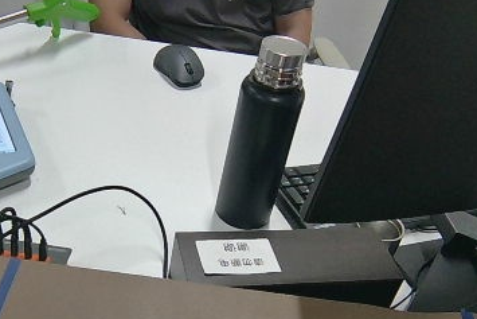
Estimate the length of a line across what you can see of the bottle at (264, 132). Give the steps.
Actual size ≈ 6.5 cm
Edge pixels: (233, 124), (290, 140)
Size in the image = √((290 - 233)² + (140 - 124)²) = 59 px
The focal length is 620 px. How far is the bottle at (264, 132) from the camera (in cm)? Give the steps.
Distance = focal length · actual size / size in the image = 620 · 6.5 / 59 = 68.3 cm
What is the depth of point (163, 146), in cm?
88.2
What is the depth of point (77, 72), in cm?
101.0
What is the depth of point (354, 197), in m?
0.56
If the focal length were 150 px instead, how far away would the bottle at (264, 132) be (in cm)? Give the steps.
Distance = focal length · actual size / size in the image = 150 · 6.5 / 59 = 16.5 cm
